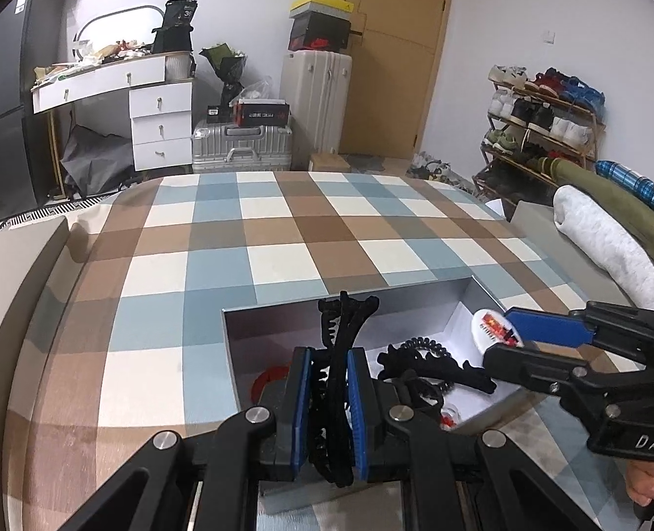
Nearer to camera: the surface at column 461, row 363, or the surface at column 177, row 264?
The surface at column 461, row 363
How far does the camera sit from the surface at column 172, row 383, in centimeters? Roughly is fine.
17 centimeters
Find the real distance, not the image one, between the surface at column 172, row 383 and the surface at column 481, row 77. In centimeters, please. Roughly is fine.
229 centimeters
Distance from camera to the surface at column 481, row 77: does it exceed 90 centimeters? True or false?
True
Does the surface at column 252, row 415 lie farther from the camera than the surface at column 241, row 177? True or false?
False
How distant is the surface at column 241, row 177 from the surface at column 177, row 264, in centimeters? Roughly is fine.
25 centimeters
